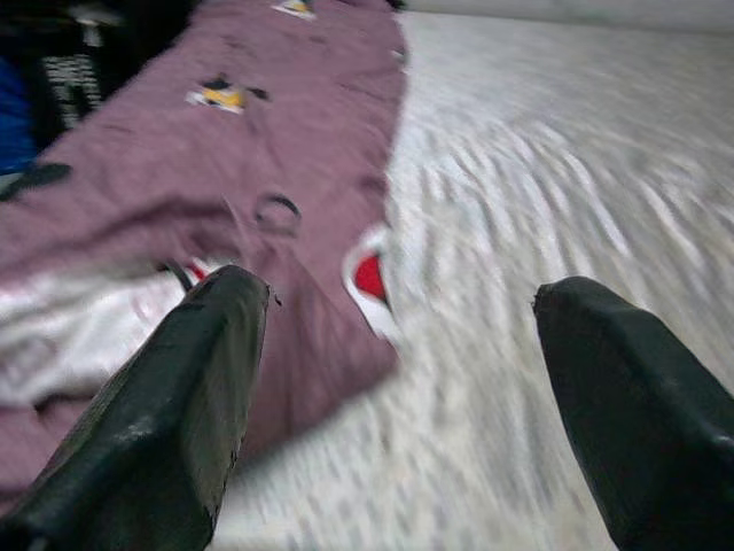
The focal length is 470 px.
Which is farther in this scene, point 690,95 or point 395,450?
point 690,95

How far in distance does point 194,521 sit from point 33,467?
25.0 centimetres

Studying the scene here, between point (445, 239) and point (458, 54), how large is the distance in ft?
2.17

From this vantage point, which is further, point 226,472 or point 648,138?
point 648,138

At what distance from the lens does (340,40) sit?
0.90 m

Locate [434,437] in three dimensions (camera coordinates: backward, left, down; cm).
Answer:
(-31.3, -4.4, 11.2)

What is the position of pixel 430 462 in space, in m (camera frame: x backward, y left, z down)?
(-0.299, -0.040, 0.123)

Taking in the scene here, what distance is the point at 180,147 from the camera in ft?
1.85

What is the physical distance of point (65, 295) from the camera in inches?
11.87

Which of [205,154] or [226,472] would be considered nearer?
[226,472]

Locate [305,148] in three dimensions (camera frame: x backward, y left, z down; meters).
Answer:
(-0.559, 0.075, -0.147)

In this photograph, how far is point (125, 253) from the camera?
32.6 cm

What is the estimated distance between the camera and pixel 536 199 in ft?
1.82

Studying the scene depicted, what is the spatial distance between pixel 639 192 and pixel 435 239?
294 millimetres

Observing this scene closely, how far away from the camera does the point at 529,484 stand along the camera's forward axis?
0.29m

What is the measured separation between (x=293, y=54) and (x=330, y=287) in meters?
0.63

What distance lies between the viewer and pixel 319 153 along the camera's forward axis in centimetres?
55.1

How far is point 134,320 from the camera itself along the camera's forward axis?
0.31 metres

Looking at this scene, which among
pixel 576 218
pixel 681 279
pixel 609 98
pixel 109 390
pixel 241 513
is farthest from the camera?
pixel 609 98

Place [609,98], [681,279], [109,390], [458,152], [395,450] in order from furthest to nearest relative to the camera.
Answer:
[609,98] → [458,152] → [681,279] → [395,450] → [109,390]

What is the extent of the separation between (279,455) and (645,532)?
10.37 inches

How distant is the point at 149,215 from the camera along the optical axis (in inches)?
13.49

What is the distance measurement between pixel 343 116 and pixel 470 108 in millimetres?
238
